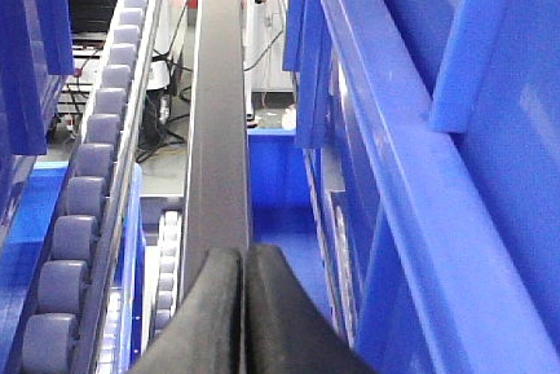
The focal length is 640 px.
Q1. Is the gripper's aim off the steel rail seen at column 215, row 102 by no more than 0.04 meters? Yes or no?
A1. no

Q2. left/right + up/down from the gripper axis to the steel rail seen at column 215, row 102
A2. left by 0.014 meters, then down by 0.073 meters

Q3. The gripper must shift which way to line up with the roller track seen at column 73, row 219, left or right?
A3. left

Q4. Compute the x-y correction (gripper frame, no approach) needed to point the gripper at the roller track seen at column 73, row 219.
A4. left by 0.096 meters, then down by 0.113 meters

